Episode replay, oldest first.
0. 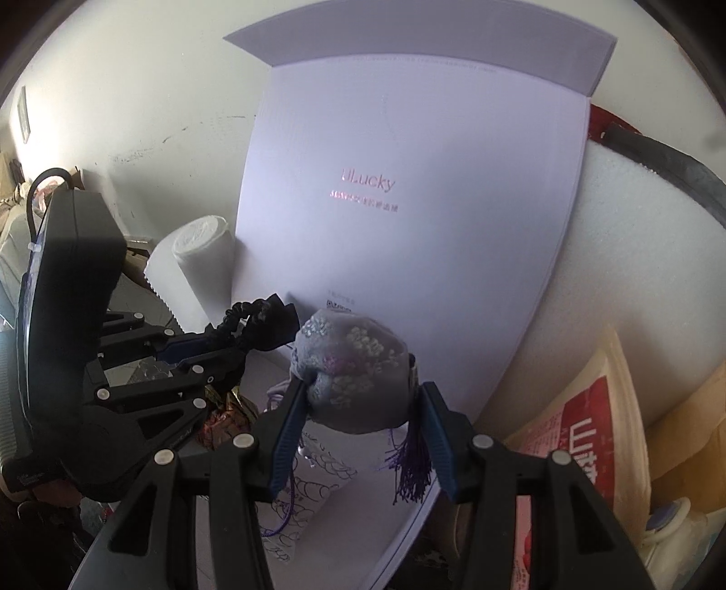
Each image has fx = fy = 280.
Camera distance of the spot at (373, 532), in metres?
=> About 0.171 m.
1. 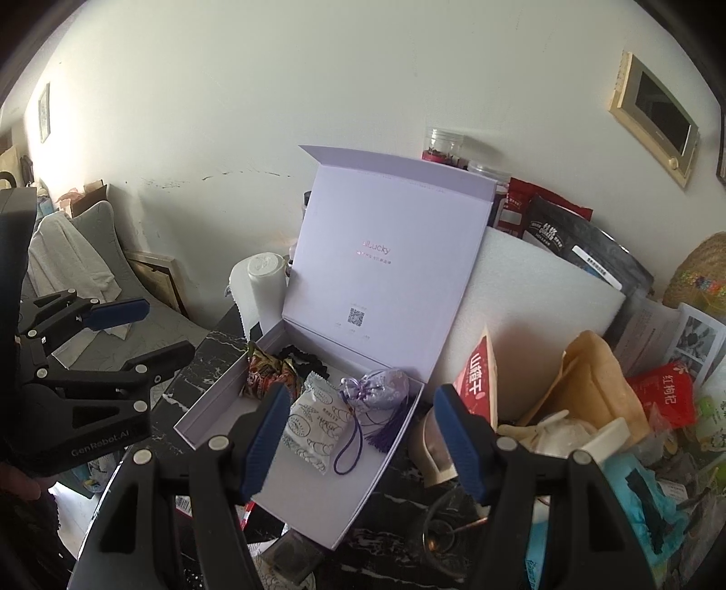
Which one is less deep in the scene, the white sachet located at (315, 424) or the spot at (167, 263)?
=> The closer one is the white sachet located at (315, 424).
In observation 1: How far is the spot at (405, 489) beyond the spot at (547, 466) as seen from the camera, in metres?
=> 0.223 m farther.
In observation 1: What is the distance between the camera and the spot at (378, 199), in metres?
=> Around 0.313 m.
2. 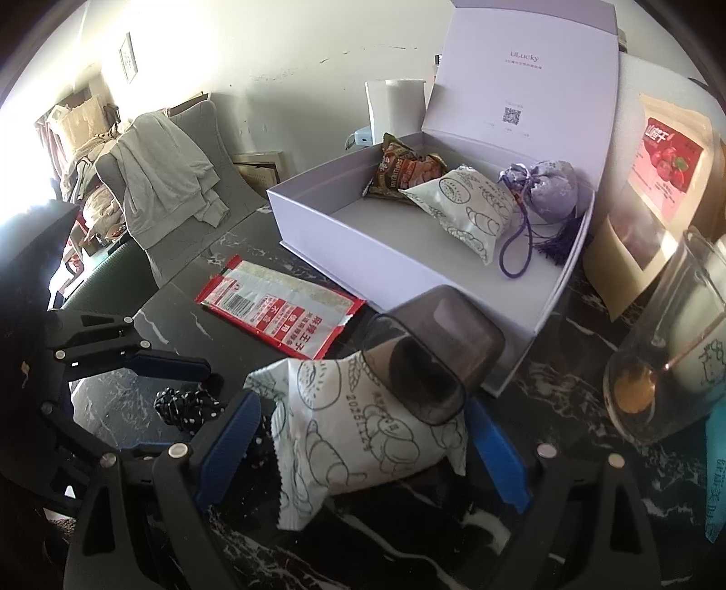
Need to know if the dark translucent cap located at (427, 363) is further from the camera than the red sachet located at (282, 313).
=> No
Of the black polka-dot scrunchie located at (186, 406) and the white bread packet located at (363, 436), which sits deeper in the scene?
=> The black polka-dot scrunchie is farther.
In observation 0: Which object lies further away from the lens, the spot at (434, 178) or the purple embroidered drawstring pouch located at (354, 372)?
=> It's the spot at (434, 178).
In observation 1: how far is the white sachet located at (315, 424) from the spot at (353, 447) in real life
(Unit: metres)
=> ~0.063 m
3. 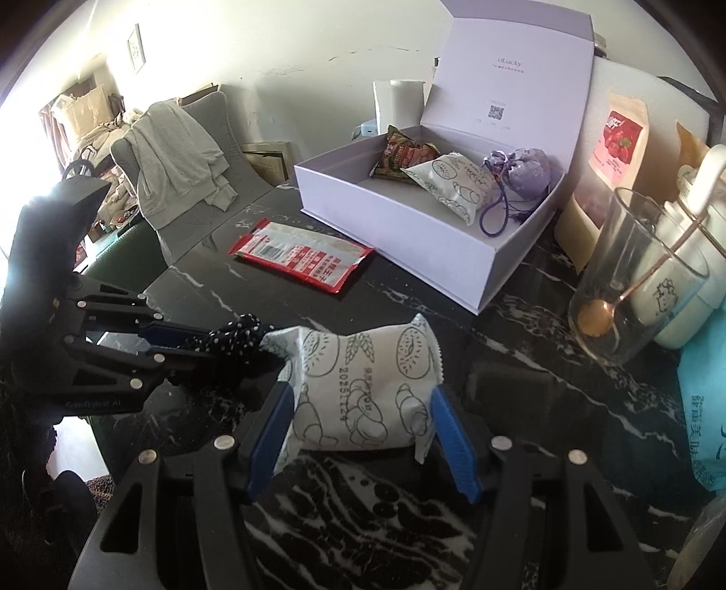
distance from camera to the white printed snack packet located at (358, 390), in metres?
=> 0.120 m.
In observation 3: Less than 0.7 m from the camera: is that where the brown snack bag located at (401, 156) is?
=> Yes
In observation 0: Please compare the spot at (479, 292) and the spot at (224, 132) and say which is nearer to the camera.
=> The spot at (479, 292) is in front.
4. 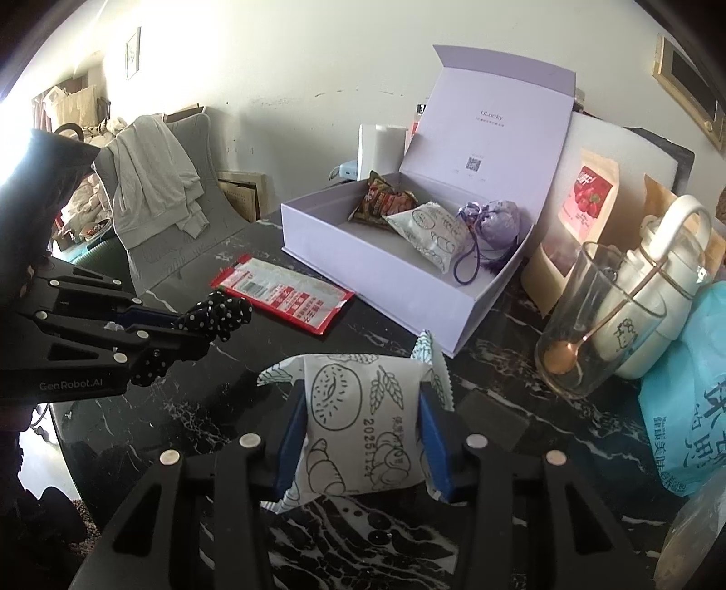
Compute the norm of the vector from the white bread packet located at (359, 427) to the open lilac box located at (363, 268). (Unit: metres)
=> Around 0.160 m, point to point.
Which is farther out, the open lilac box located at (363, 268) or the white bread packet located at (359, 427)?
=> The open lilac box sits farther back.
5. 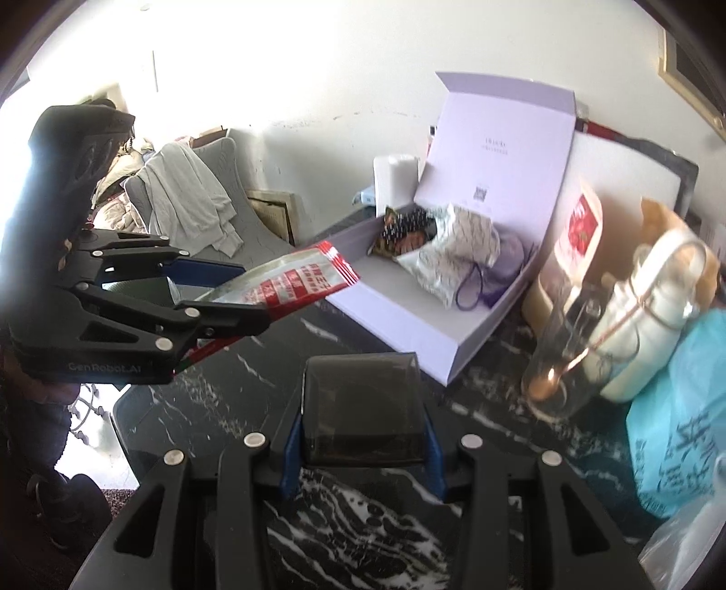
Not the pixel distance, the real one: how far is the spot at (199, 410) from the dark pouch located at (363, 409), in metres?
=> My estimate is 0.242 m.
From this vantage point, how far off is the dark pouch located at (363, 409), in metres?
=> About 0.093 m.
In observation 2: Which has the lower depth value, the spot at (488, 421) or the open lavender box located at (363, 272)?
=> The nearer one is the spot at (488, 421).
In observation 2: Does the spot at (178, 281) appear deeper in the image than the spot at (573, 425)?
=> Yes
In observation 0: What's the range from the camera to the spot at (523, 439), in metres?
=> Around 0.133 m.
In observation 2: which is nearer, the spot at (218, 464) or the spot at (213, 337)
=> The spot at (218, 464), by the look of it.
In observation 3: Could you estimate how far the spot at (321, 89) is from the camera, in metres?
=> It's 0.598 m away.
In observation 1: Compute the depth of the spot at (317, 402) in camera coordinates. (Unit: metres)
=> Close to 0.310 m.
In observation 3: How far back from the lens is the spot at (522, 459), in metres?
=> 0.063 m or so.
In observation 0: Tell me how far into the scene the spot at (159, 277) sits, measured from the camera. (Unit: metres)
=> I'd estimate 0.205 m.
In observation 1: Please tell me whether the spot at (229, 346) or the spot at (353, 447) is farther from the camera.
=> The spot at (229, 346) lies farther out.
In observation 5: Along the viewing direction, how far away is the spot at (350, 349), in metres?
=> 0.302 m, roughly.
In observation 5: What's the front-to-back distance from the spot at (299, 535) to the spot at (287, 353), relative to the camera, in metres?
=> 0.137 m farther.
